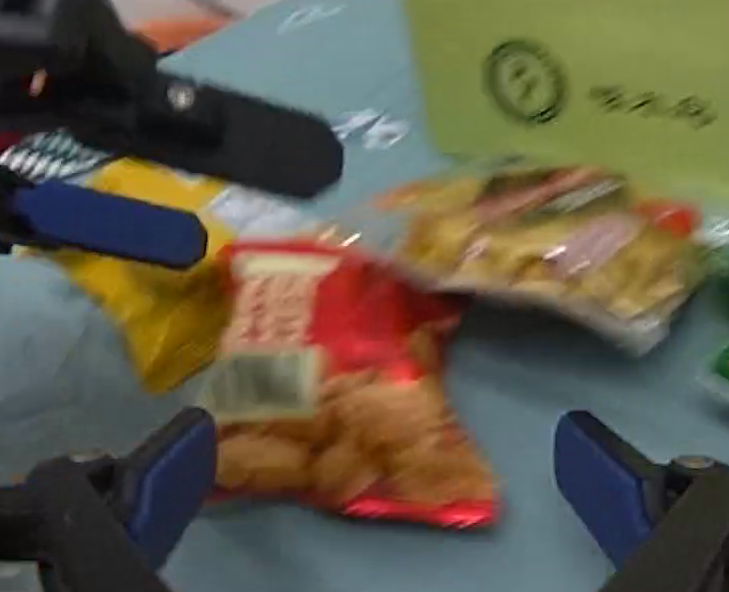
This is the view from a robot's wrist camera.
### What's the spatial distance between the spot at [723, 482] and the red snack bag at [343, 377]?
~0.114 metres.

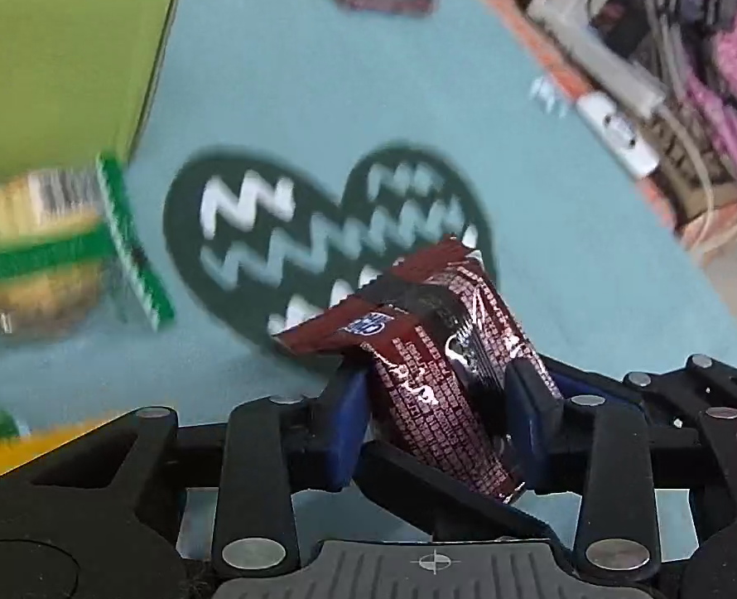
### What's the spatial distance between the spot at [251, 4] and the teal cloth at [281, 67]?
~0.052 metres.

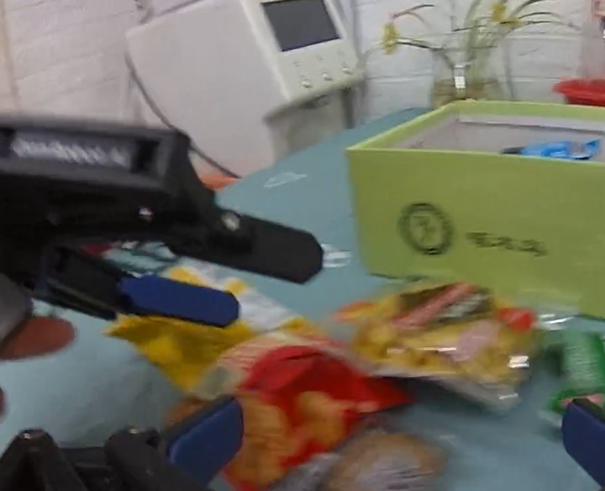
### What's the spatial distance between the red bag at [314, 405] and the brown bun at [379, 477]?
~0.049 metres.

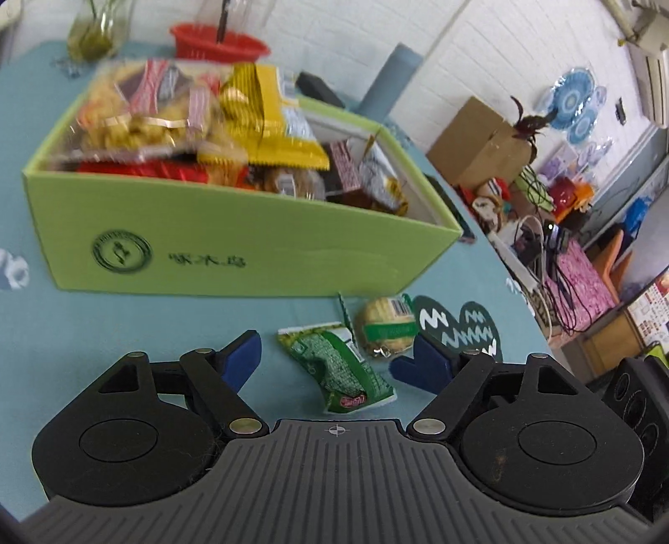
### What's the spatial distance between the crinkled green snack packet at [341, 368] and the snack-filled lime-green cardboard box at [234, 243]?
~0.094 metres.

